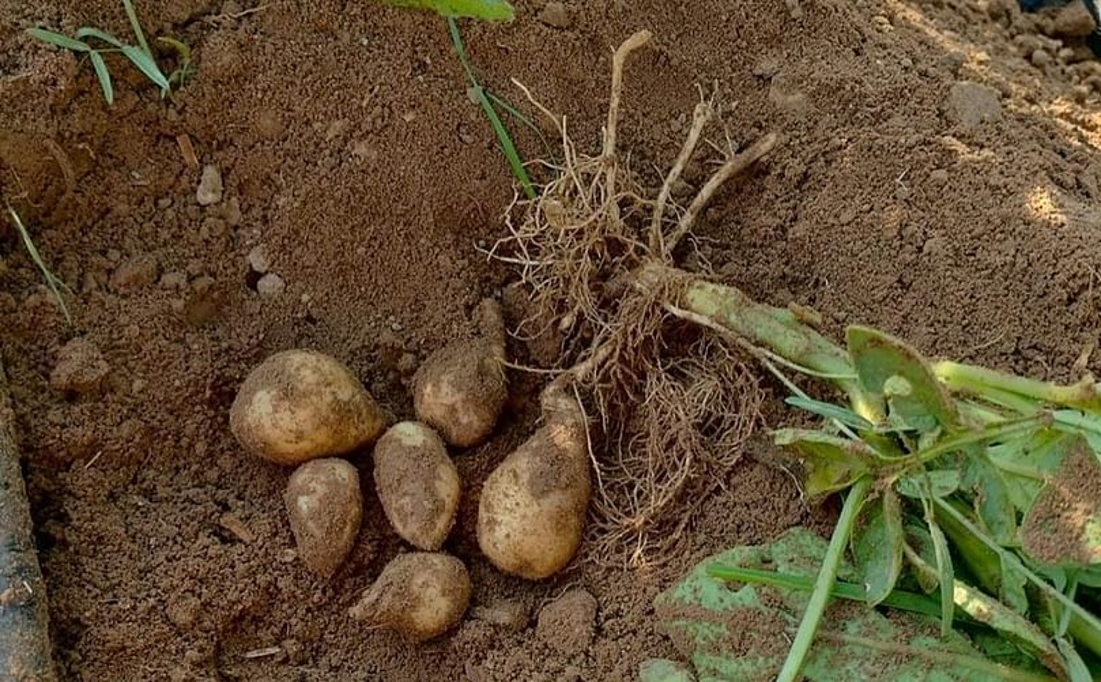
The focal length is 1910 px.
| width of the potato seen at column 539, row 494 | 5cm |
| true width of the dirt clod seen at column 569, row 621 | 3cm |
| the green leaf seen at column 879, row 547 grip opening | 2cm |
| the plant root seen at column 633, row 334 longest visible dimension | 24cm |
